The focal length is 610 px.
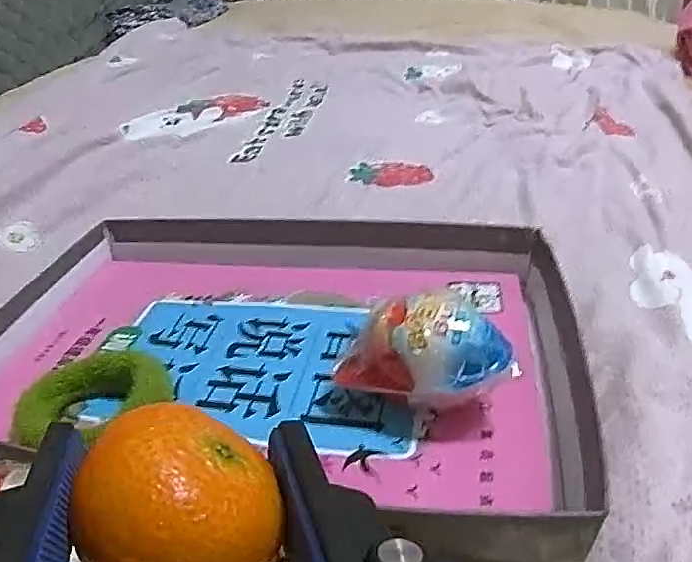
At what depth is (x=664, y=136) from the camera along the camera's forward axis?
1.917ft

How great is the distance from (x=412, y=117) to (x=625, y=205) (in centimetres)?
26.5

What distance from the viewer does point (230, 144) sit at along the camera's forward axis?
23.22 inches

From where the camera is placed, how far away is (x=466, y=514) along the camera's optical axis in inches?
7.22

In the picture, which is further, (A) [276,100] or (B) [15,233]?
(A) [276,100]

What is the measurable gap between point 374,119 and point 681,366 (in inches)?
17.10

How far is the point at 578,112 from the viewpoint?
645mm

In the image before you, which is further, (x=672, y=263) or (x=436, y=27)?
(x=436, y=27)

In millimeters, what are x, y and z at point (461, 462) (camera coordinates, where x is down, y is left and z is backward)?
(73, -50, -242)

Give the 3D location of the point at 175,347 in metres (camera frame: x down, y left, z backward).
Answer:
(0.037, 0.092, -0.322)

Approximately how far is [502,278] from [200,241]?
20.1cm

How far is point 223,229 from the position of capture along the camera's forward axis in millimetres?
402

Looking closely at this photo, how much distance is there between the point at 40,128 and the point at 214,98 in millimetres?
220

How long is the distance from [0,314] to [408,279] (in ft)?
0.799

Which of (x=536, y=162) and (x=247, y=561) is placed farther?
(x=536, y=162)

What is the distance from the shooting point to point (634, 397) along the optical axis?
10.71 inches

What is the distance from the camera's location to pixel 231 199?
49.1cm

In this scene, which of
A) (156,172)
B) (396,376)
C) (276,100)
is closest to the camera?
(396,376)

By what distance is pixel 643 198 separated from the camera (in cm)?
46.8

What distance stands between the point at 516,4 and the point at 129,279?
1.370 metres

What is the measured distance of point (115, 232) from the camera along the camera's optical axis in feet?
1.356

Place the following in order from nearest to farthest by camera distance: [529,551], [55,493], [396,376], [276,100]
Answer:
[55,493] → [529,551] → [396,376] → [276,100]

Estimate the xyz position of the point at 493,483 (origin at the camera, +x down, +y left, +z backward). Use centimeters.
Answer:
(7.9, -6.2, -23.1)
